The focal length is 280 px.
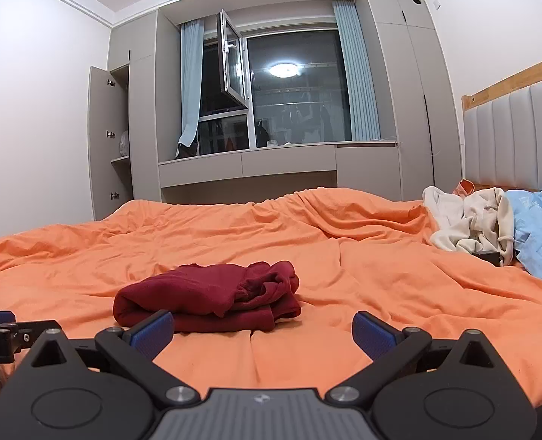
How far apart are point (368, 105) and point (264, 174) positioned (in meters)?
1.142

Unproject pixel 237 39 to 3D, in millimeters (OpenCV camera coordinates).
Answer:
(-319, -1832, 2381)

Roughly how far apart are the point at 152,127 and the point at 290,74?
61.26 inches

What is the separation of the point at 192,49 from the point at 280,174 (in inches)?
65.23

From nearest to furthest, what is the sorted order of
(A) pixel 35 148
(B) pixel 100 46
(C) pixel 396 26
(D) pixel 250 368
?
(D) pixel 250 368 < (A) pixel 35 148 < (C) pixel 396 26 < (B) pixel 100 46

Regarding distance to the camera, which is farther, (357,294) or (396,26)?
(396,26)

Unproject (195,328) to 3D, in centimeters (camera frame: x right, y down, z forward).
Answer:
(-8.7, 12.3, 29.6)

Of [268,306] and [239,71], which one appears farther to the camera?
[239,71]

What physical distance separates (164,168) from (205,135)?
0.821m

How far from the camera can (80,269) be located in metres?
0.683

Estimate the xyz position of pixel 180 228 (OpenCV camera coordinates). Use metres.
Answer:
(-0.397, 0.035, 1.187)

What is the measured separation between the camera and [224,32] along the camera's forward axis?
78.03 inches

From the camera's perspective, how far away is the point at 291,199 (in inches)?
43.52

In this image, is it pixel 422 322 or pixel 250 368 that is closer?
pixel 250 368

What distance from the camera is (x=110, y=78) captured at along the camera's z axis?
206.3cm

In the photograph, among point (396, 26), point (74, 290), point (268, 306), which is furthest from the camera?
point (396, 26)

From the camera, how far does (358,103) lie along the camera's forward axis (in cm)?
219.9

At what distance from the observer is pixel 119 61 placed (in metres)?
2.005

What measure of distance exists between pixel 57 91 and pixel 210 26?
65.30 inches

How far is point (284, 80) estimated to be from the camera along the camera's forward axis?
271.2 centimetres

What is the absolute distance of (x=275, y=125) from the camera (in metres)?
2.778

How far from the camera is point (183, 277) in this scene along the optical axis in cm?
32.6

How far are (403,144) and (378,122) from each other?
1.619ft
